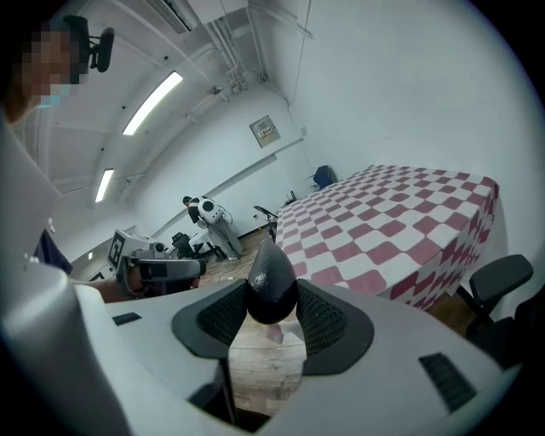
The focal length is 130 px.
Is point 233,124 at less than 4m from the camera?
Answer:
yes
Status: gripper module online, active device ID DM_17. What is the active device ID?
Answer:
It is DM_17.
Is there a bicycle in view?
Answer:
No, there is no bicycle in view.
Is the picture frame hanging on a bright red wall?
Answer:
No, the wall it hangs on is white.
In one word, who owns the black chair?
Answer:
Unknown
